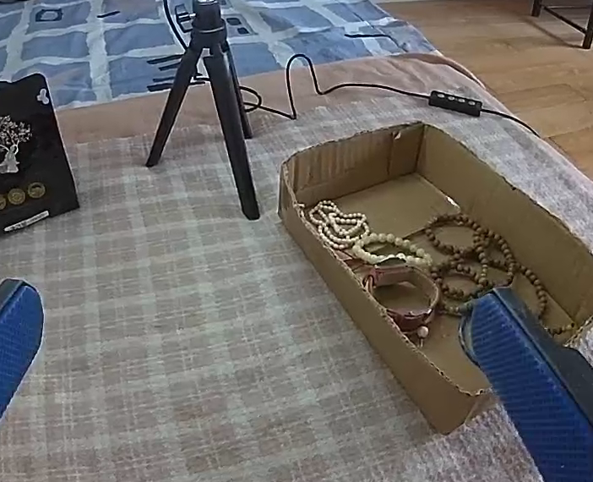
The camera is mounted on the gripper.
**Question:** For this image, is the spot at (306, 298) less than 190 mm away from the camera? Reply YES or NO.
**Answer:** NO.

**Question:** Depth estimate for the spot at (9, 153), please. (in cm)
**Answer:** 40.0 cm.

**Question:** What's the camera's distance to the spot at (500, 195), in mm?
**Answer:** 434 mm.

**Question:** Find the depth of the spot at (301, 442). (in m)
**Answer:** 0.326 m.

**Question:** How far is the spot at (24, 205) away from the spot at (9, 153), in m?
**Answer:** 0.053 m.

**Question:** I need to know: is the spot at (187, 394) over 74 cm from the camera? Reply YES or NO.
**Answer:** NO.

